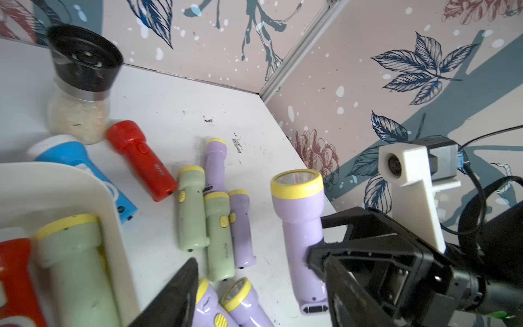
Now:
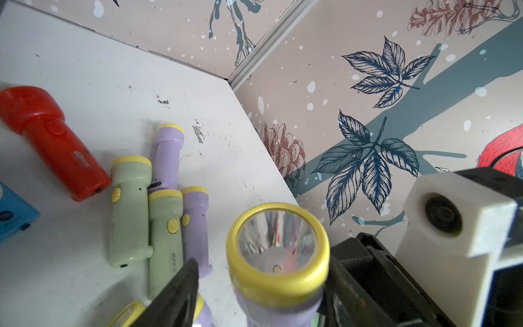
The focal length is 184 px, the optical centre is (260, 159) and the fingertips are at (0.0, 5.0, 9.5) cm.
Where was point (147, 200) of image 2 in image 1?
[203, 200]
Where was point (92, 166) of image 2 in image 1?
[166, 175]
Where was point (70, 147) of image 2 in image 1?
[152, 161]
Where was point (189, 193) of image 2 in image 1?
[234, 195]
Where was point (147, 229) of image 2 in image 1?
[204, 223]
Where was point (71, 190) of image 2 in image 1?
[153, 193]
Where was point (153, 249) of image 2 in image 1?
[210, 239]
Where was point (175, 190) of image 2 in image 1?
[223, 192]
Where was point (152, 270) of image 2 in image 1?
[209, 256]
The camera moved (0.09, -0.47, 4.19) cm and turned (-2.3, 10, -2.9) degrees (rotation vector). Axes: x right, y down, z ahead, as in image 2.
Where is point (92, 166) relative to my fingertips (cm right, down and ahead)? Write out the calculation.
Match in image 1: (166, 175)
Lens distortion: small
Without the rotation = (166, 175) rotated by (2.3, -10, 2.9) degrees = (121, 163)
Shift in x = 121 - 92 = 29 px
Pixels from centre = 121 - 260 = -139 px
Depth = (focal length × move right - pixels from centre × move ahead) / shift = (184 × 0.09 - (-139) × 4.19) / 29 = (16.56 - (-582.41)) / 29 = 598.97 / 29 = 20.7 cm
Right of the camera = (x - centre x) × depth / focal length = (92 - 260) × 20.7 / 184 = -18.9 cm
Down from the camera = (y - centre y) × depth / focal length = (166 - 159) × 20.7 / 184 = 0.8 cm
Offset = (right, down, depth) - fingertips = (-18.9, 0.8, 20.7) - (0.0, 5.0, 9.5) = (-18.9, -4.2, 11.2) cm
If I closed now, would that point be between the fingertips? no
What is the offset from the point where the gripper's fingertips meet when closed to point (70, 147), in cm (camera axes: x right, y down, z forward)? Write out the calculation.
Match in image 1: (152, 161)
Lens distortion: small
Without the rotation = (152, 161) rotated by (2.3, -10, 2.9) degrees = (103, 146)
Shift in x = 103 - 70 = 33 px
Pixels from centre = 103 - 260 = -157 px
Depth = (focal length × move right - pixels from centre × move ahead) / shift = (184 × 0.09 - (-157) × 4.19) / 33 = (16.56 - (-657.83)) / 33 = 674.39 / 33 = 20.4 cm
Right of the camera = (x - centre x) × depth / focal length = (70 - 260) × 20.4 / 184 = -21.1 cm
Down from the camera = (y - centre y) × depth / focal length = (147 - 159) × 20.4 / 184 = -1.3 cm
Offset = (right, down, depth) - fingertips = (-21.1, -1.3, 20.4) - (0.0, 5.0, 9.5) = (-21.1, -6.3, 10.9) cm
If I closed now, would that point be between the fingertips? no
